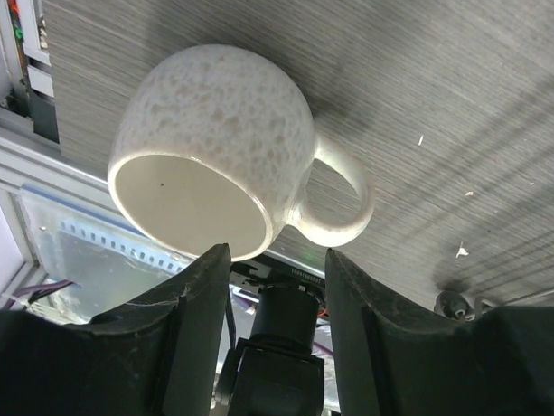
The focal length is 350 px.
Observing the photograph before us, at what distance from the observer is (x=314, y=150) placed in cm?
18.6

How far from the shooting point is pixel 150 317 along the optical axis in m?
0.07

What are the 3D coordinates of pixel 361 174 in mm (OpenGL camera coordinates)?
(44, 17, -184)

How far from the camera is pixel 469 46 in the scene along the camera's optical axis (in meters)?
0.16

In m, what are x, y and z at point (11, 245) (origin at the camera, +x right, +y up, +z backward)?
(-0.340, -0.048, -0.451)

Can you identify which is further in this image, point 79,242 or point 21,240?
point 21,240

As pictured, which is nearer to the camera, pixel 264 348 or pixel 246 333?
pixel 264 348

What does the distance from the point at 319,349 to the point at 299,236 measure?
0.763 feet

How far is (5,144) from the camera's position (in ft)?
0.97

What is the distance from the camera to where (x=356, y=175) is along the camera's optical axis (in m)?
0.18

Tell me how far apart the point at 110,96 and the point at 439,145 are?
0.21 meters

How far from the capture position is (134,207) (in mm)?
175

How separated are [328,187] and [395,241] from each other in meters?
0.08

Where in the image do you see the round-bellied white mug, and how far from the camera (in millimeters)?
[219,130], 135 millimeters

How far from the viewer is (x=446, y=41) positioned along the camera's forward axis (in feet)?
0.53

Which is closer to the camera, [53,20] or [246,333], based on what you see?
[53,20]

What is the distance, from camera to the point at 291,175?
15.5 centimetres

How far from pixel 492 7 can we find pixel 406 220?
0.15m
